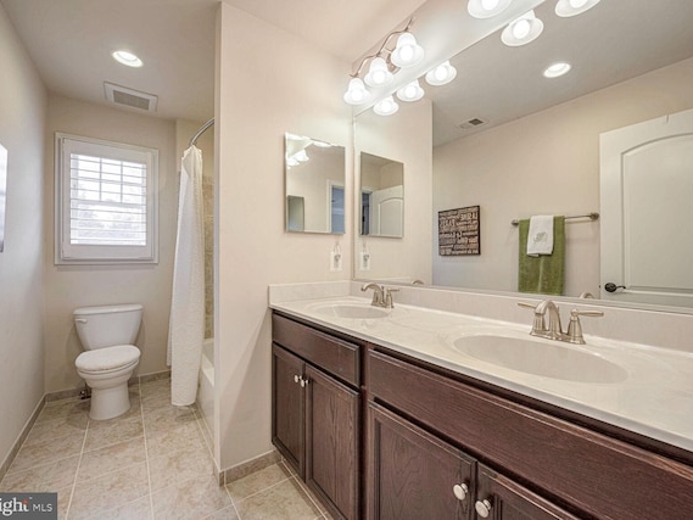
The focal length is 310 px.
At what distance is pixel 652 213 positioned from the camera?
874 millimetres

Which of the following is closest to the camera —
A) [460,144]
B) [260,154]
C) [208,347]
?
[460,144]

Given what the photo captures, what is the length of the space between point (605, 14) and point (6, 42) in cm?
272

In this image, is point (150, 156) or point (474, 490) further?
point (150, 156)

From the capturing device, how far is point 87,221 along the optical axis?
2.58m

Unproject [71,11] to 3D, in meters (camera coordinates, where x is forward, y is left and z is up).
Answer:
(1.66, 1.39, 1.27)

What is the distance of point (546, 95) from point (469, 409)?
3.79 feet

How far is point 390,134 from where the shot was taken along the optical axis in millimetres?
1809

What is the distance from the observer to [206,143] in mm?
2876

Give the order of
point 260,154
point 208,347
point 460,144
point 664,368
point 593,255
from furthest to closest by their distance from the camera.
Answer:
1. point 208,347
2. point 260,154
3. point 460,144
4. point 593,255
5. point 664,368

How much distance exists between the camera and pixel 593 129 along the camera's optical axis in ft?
3.28

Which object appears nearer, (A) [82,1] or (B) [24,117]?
(A) [82,1]

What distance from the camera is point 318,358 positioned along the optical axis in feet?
4.25

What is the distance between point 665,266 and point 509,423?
71 centimetres

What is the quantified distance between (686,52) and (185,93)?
278 cm

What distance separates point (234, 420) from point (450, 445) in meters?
1.24

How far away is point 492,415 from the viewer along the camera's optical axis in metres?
0.68

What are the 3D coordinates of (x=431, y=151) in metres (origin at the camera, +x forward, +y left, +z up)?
(1.55, -0.44, 0.55)

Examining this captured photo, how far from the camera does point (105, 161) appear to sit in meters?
2.66

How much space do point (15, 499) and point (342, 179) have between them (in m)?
2.21

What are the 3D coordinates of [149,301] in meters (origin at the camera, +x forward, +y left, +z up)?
(2.83, 1.73, -0.36)

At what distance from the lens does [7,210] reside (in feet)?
5.78

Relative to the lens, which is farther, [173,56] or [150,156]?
[150,156]
